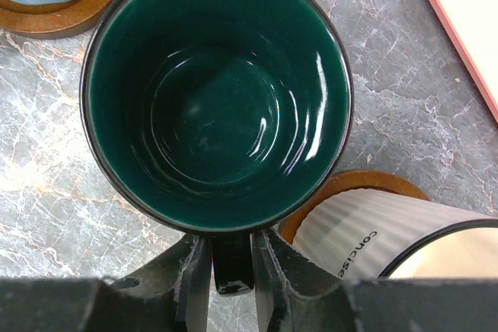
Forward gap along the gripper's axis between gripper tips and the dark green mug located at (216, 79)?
47 millimetres.
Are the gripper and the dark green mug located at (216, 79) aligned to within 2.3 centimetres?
No.
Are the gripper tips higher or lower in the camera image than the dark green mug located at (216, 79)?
Lower.
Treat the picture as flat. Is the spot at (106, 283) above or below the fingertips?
Below.
